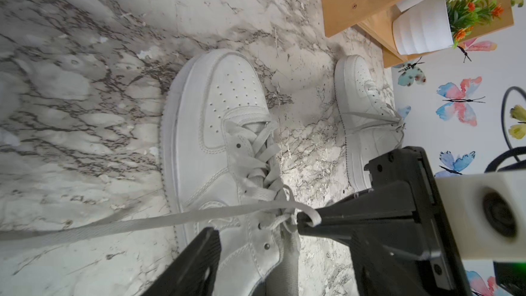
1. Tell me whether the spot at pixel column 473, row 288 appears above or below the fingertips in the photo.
below
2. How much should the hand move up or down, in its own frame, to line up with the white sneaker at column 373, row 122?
down by 9.0 cm
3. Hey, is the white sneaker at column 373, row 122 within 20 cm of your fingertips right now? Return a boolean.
false
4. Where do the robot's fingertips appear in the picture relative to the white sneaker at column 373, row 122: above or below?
below
